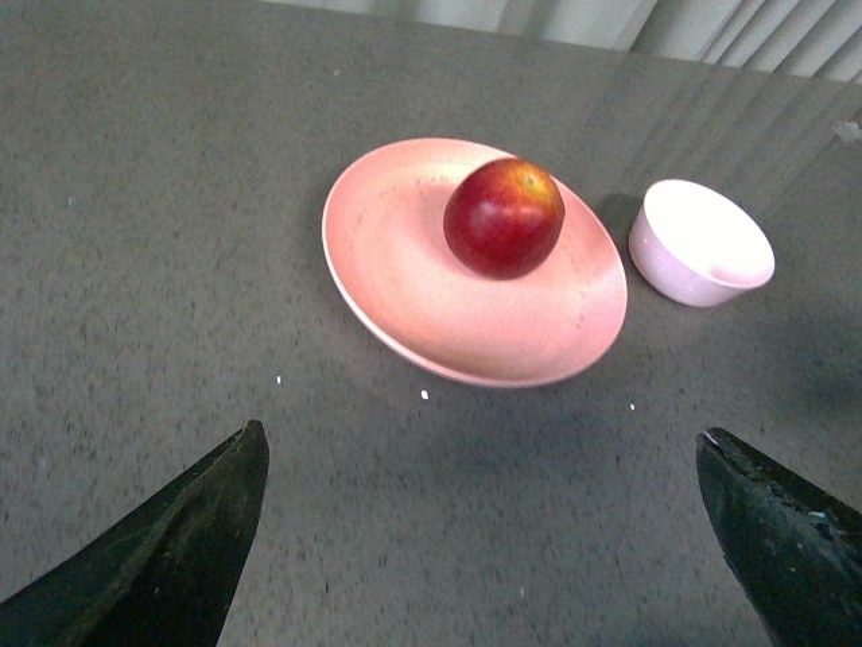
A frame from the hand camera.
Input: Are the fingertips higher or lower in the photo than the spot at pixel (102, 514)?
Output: higher
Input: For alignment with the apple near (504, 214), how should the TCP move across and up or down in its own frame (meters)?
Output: right: 0.040; down: 0.040
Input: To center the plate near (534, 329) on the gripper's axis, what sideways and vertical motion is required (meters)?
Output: right: 0.062; down: 0.113
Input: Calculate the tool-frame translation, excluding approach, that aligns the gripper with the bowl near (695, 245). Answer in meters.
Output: right: 0.226; down: 0.101
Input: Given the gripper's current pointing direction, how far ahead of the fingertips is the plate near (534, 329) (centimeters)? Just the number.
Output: 24.2
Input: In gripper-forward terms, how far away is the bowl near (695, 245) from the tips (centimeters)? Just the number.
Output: 36.8
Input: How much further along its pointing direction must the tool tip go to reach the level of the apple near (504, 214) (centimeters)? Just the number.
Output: 26.2
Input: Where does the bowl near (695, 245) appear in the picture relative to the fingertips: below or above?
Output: above
